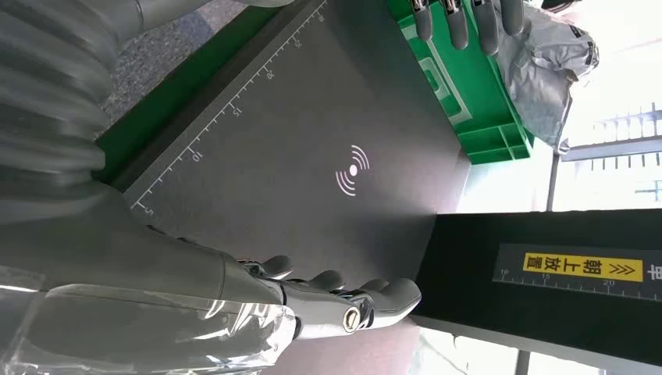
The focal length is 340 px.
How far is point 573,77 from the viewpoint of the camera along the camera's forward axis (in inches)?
15.01

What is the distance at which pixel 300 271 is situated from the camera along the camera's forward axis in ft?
0.94

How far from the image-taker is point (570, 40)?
380 mm
